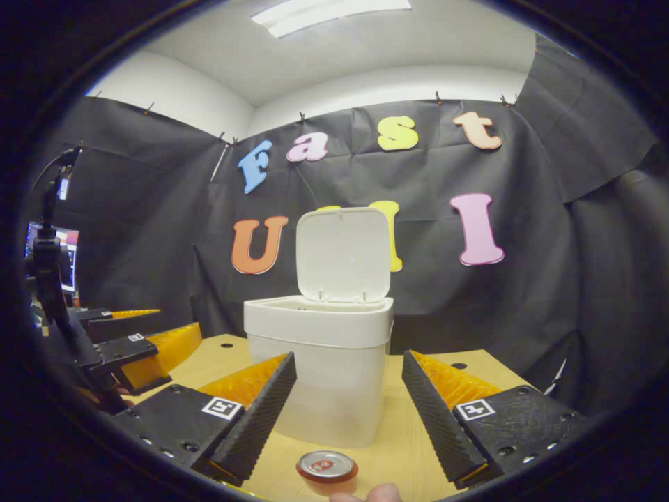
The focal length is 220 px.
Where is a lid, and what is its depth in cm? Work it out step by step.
Position in the image: (342, 253)
Edge pixels: (296, 254), (389, 254)
Span in the image = 389 - 296 = 93 px
Real span: about 19.0 cm
Depth = focal length * real span / span in the image = 220 * 19.0 / 93 = 44.9 cm
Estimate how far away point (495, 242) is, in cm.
67.9
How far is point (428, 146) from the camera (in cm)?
81.7
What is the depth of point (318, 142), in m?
0.97
